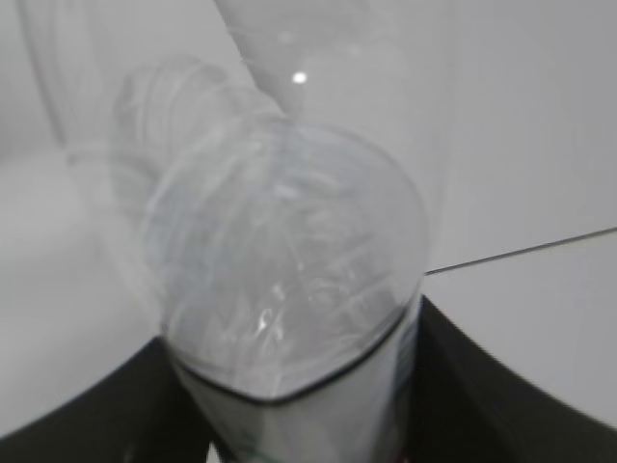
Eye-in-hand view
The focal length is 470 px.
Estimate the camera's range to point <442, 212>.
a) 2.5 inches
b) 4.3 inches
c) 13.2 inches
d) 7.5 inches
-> c
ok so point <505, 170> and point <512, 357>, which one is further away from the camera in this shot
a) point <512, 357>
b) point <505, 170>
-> a
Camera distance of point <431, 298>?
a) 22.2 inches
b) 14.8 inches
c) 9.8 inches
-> b
